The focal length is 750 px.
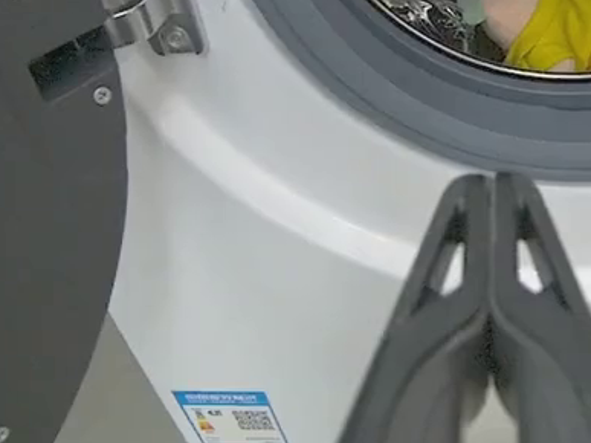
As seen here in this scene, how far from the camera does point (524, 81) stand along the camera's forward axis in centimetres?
44.9

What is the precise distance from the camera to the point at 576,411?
0.07 metres

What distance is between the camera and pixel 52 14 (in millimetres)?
323

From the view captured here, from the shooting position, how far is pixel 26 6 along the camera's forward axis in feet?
1.03

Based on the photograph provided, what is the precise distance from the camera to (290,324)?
0.50 m

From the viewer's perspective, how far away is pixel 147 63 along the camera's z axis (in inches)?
15.99

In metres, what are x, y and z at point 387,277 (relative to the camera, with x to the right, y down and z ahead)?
(0.052, 0.034, 0.453)

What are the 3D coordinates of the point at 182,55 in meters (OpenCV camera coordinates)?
(-0.057, -0.085, 0.402)

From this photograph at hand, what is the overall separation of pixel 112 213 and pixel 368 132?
13.0cm

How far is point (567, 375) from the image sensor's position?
2.68 inches

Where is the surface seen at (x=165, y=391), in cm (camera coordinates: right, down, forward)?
(-8.9, 12.0, 58.9)

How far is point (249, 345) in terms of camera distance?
20.85 inches

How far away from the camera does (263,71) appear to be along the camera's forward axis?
39.8 cm
